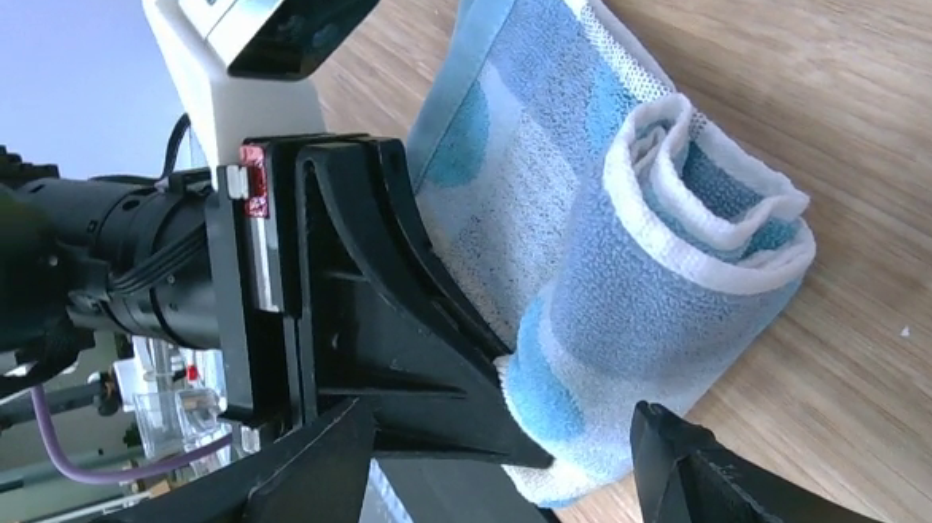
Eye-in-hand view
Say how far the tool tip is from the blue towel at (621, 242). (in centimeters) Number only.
5.0
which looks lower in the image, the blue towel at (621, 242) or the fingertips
the fingertips
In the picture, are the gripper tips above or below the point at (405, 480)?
above
